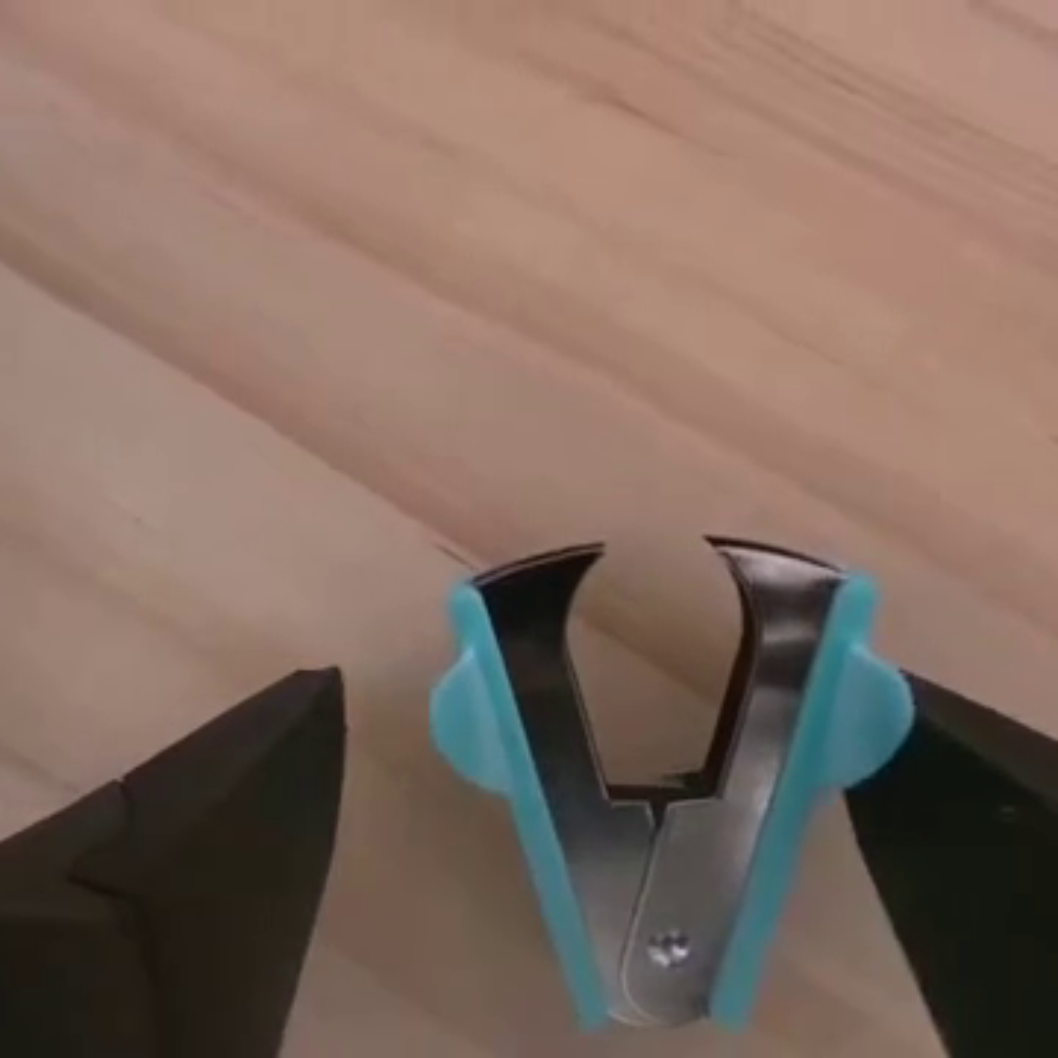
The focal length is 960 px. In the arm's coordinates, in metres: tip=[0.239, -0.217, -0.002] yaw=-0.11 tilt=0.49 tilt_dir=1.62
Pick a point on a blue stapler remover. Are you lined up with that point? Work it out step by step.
Blue stapler remover: pixel (665, 862)
Going straight down, the gripper lands at: (600, 697)
Error right in the image ≈ 0.006 m
Error up in the image ≈ -0.017 m
Image right, in the arm's axes = (cos(yaw), sin(yaw)) = (cos(-0.11), sin(-0.11)) = (0.994, -0.110)
Image up, in the arm's axes = (-sin(yaw), cos(yaw)) = (0.110, 0.994)
Move = error right · image right + error up · image up = 0.006 · (0.994, -0.110) + (-0.017) · (0.110, 0.994) = (0.004, -0.018) m
Target = tip + move = (0.239, -0.217) + (0.004, -0.018) = (0.243, -0.235) m
Distance to move = √(0.004² + (-0.018)²) = 0.018 m
Lined up (within 0.02 m)? 0.018 < 0.02, so yes
